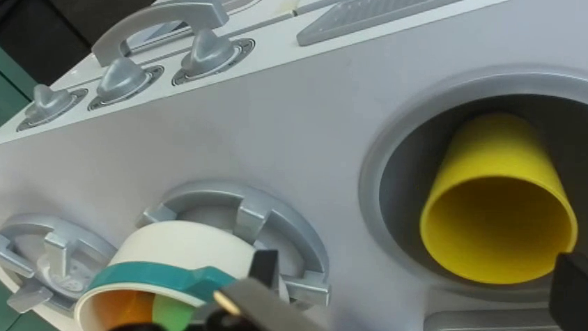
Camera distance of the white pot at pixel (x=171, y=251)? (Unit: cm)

28.3

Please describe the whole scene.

The view looks down at an angle on a grey and white toy kitchen with burners, a row of knobs and a round basin. A yellow item lies in the basin, and a white container with a teal band and colourful contents sits by the burners. Dark parts of the gripper show at the edges of the picture.

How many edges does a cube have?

A cube has 12 edges.

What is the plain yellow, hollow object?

It is a yellow cup lying on its side.

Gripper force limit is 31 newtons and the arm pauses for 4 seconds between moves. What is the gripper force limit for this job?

The gripper force limit is 31 newtons.

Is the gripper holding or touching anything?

The gripper's dark parts are close to the white container with the teal band, but it isn't clear whether they are touching it.

